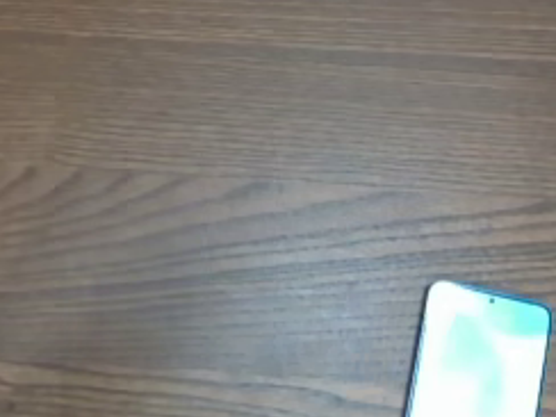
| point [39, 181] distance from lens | 451 mm |
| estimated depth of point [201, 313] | 443 mm |
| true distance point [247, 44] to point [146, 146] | 95 mm |
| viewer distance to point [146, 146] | 465 mm |
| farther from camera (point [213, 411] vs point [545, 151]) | point [545, 151] |
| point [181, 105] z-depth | 474 mm |
